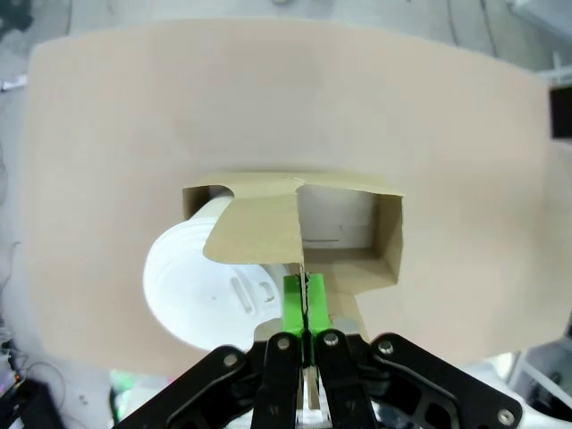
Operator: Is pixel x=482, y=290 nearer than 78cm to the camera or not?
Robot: yes
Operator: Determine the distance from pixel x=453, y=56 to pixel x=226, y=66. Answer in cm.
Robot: about 38.1cm
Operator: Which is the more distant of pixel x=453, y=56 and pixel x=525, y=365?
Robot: pixel x=525, y=365
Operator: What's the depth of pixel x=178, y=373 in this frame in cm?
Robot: about 51.3cm
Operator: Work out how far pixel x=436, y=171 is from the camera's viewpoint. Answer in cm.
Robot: about 48.4cm
